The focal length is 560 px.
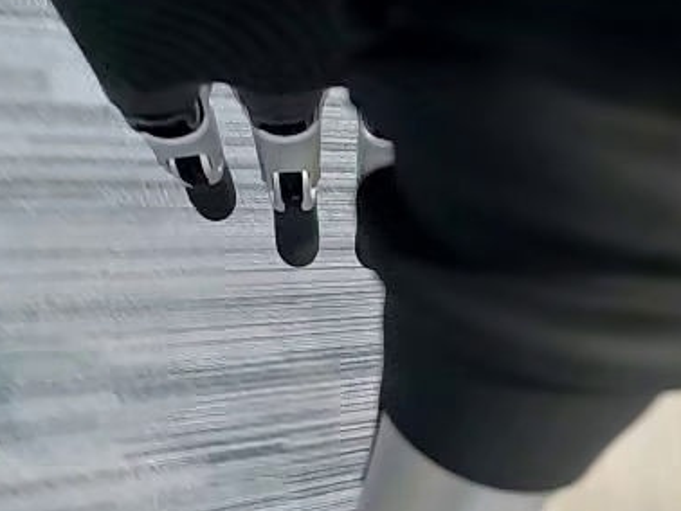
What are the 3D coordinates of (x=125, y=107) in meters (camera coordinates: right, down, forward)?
(-0.034, -0.023, 0.095)

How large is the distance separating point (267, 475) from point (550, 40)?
581mm

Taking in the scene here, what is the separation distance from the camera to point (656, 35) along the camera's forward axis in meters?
0.044

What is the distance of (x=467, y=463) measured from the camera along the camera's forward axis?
0.222ft

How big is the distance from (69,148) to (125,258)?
0.111m

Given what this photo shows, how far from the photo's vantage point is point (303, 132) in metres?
0.142

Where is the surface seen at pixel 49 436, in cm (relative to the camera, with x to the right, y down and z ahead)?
(-26.7, 16.6, 50.5)

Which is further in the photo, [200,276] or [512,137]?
[200,276]

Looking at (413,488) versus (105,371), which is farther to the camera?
(105,371)

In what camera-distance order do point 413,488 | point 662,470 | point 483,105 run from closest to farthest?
point 483,105 < point 413,488 < point 662,470

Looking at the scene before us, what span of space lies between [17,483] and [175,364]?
173 mm

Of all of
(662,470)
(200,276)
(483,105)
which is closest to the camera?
(483,105)

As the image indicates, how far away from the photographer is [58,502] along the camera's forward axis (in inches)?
19.52

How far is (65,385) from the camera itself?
519mm

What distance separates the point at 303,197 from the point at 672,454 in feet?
1.337

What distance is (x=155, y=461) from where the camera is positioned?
53.0cm

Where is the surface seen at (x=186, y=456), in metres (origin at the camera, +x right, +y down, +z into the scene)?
(-0.154, 0.199, 0.540)

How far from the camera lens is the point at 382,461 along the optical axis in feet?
0.251

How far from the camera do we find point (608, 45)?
0.045 meters

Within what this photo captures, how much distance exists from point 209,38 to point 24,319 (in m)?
0.530

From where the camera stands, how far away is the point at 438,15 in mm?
49
